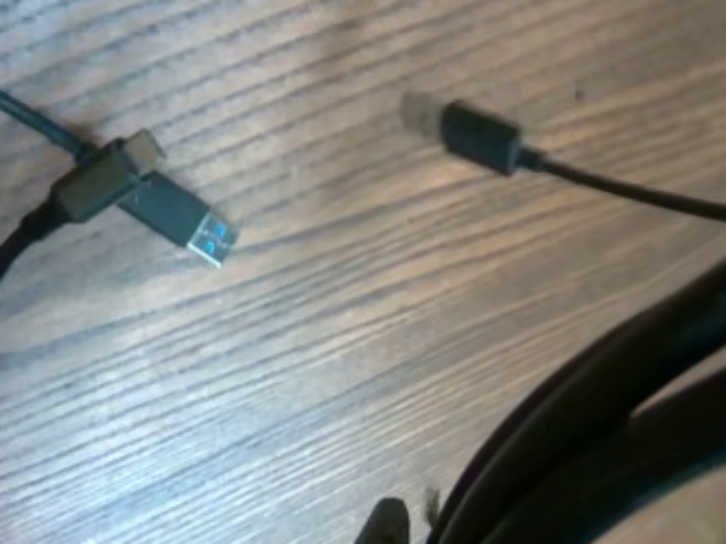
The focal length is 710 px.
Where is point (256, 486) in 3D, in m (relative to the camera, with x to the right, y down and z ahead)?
(-0.038, 0.078, 0.262)

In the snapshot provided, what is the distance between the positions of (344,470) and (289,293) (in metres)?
0.081

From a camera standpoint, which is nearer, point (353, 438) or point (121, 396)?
point (121, 396)

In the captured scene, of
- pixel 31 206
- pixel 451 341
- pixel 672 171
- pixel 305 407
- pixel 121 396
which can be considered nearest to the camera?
pixel 31 206

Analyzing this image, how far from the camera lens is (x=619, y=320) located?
32.1 cm

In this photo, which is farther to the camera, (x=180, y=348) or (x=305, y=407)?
(x=305, y=407)

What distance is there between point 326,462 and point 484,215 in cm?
11.2

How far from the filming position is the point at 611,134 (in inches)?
11.10

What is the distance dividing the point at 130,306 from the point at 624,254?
207 mm

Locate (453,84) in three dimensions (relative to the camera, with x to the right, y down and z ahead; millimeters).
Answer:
(32, -64, 243)

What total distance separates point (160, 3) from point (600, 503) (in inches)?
7.03

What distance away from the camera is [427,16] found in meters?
0.231

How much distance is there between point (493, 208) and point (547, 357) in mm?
81

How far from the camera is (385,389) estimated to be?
274 mm

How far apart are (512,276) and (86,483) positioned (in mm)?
169

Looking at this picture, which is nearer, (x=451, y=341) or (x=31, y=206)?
(x=31, y=206)

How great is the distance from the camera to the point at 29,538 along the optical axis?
0.758 feet

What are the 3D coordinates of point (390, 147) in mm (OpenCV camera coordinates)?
(10, -42, 241)

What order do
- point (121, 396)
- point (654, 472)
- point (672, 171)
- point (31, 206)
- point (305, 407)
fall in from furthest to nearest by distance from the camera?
point (672, 171) > point (305, 407) > point (121, 396) > point (31, 206) > point (654, 472)

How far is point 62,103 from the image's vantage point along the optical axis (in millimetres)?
195

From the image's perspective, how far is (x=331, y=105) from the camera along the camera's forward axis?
8.94 inches

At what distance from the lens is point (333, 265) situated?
0.246 m

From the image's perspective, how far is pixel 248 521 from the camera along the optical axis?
0.266 metres
